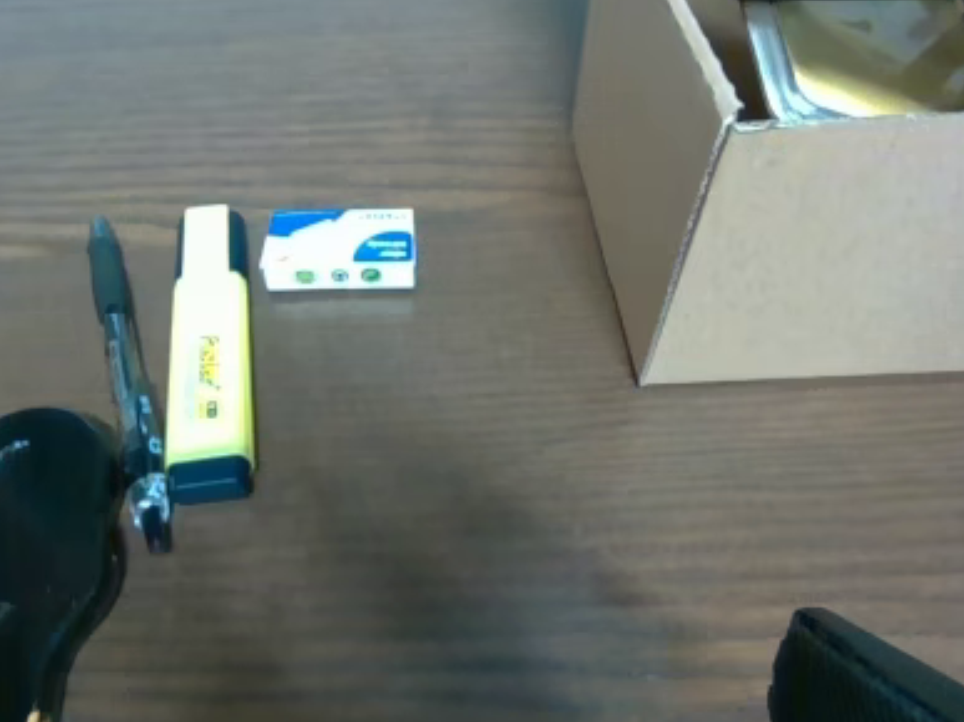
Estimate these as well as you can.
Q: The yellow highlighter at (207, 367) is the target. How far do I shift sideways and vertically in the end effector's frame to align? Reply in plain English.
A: Shift 57 millimeters left and 38 millimeters down.
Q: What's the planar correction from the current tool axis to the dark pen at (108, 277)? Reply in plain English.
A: You'd move 100 millimeters left and 25 millimeters down.
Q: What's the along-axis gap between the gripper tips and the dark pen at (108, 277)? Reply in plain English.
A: The dark pen at (108, 277): 196 millimeters.
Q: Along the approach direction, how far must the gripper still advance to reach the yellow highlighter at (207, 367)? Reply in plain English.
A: I'd say 152 millimeters.
